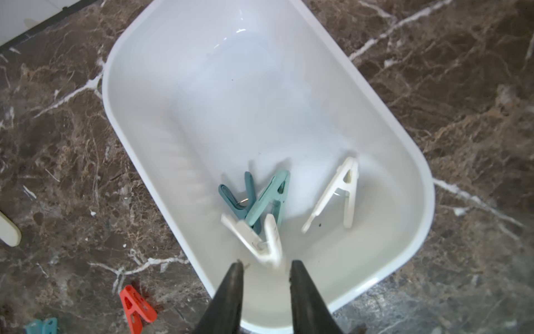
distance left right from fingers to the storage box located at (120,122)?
11.8 centimeters left

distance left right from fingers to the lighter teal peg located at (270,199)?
0.3 centimeters right

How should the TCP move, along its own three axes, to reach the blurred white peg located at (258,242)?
0.8 centimeters left, 4.8 centimeters down, 6.4 centimeters forward

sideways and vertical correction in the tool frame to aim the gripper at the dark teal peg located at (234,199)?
3.3 centimeters left, 2.4 centimeters down

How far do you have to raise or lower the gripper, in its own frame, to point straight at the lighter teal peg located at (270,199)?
2.2 centimeters down

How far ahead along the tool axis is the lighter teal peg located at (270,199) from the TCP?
About 9.0 centimeters

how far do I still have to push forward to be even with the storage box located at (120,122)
About 8.6 centimeters

